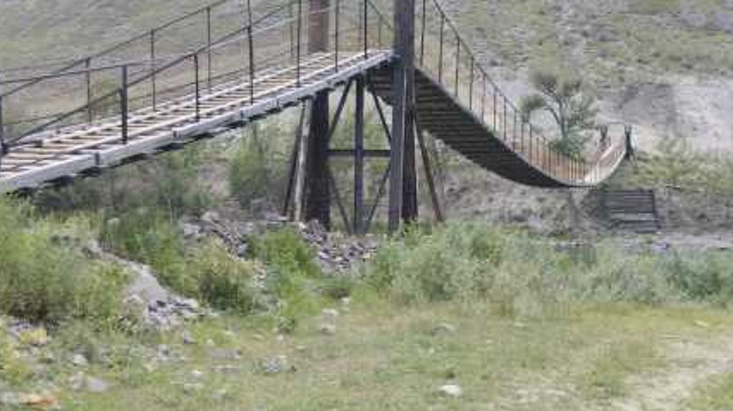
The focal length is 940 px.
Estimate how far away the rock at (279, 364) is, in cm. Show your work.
Edges: (261, 367), (292, 364)
Actual size ≈ 24.8 cm
Size in the image = √((292 − 261)² + (367 − 364)²) = 31 px
Distance from the camera = focal length × actual size ÷ size in the image = 940 × 24.8 ÷ 31 = 752.0 cm
